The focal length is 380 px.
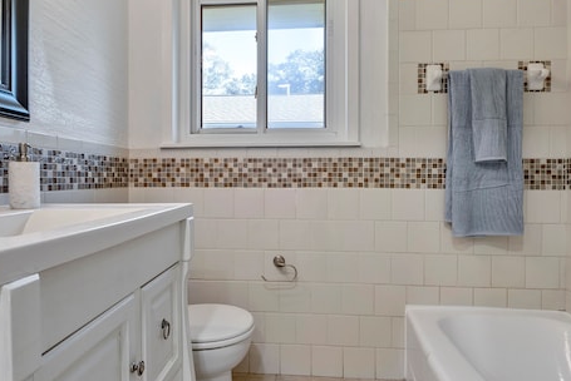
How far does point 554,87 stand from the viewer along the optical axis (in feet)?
6.03

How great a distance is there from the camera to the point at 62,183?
4.50ft

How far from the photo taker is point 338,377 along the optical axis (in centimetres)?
192

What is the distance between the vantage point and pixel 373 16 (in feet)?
6.10

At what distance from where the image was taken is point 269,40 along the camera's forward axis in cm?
200

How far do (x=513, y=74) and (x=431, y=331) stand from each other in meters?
1.21

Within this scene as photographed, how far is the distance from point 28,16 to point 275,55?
116 centimetres

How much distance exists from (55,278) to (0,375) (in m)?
0.15

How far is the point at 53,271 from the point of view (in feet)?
1.81

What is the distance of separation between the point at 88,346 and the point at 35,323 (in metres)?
0.22

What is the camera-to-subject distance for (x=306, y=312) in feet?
6.32

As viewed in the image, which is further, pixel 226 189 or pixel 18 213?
pixel 226 189

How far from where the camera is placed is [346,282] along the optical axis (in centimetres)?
191

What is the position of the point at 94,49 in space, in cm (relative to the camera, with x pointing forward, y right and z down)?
(159, -84, -62)

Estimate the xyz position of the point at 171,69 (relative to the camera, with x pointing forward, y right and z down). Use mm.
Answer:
(1923, -601, -636)

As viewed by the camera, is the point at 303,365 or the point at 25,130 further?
the point at 303,365

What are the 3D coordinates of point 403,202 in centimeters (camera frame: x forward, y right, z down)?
(188, 57, 6)

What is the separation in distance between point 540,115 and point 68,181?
2.11 meters

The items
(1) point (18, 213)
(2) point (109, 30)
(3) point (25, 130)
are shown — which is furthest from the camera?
(2) point (109, 30)

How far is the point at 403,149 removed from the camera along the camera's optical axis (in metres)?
1.88

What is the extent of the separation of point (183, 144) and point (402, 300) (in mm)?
1342

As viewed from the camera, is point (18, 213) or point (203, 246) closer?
point (18, 213)

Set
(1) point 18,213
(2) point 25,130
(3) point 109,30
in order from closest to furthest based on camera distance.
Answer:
(1) point 18,213 → (2) point 25,130 → (3) point 109,30
